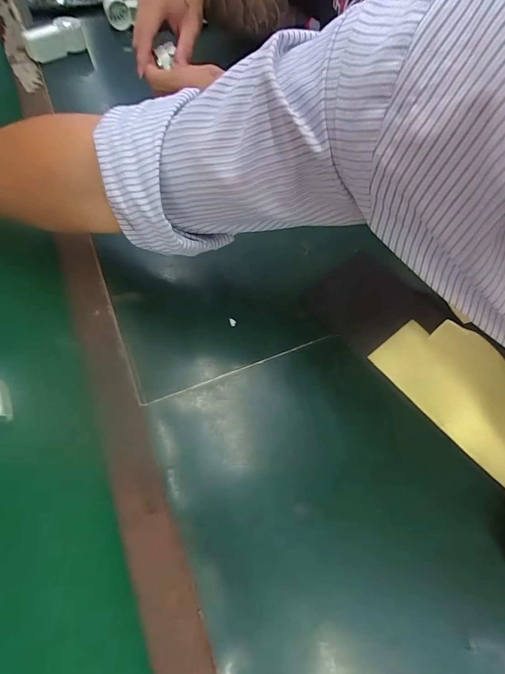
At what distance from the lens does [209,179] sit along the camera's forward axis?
0.794ft

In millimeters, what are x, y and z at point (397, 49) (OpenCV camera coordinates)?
(61, -122, 146)

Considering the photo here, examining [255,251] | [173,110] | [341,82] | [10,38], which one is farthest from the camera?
[10,38]

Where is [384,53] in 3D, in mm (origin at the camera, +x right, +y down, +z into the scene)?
(57, -123, 150)

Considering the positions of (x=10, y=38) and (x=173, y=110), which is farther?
(x=10, y=38)

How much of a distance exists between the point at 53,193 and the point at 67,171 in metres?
0.022

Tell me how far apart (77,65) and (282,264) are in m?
0.540

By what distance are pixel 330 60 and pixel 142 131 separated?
4.92 inches

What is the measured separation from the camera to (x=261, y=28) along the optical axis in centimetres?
57.9

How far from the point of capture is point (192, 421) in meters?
0.308

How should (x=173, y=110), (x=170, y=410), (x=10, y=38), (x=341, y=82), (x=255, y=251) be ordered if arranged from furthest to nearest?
(x=10, y=38)
(x=255, y=251)
(x=170, y=410)
(x=173, y=110)
(x=341, y=82)

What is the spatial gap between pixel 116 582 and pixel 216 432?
0.171m

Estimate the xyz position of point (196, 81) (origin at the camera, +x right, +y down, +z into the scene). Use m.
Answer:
(-0.069, -0.315, 0.427)

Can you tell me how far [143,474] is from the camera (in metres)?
0.287

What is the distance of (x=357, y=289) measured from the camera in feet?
1.219

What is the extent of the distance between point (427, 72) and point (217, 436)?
280mm

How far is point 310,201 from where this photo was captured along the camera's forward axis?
228 millimetres

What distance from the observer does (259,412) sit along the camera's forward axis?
0.323 meters

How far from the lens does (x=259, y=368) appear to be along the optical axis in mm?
332

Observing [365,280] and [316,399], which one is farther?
[365,280]

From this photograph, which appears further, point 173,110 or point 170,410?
point 170,410

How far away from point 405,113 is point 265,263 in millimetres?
225

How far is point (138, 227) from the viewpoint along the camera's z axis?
0.857 ft
